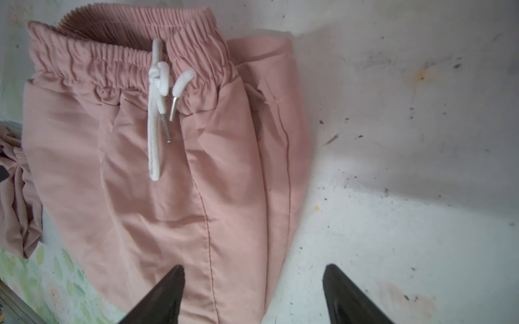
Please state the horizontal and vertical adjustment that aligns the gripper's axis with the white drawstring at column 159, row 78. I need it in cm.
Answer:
6.1 centimeters to the left, then 8.5 centimeters up
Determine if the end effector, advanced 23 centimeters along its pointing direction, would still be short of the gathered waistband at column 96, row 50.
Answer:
Nope
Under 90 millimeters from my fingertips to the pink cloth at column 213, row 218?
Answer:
Yep
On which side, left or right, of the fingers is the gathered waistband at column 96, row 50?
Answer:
Left
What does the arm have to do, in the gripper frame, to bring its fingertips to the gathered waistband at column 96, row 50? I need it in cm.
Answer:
11.2 centimeters to the left, then 10.2 centimeters up, then 9.4 centimeters forward
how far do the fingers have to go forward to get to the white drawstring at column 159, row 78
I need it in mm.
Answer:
71 millimeters
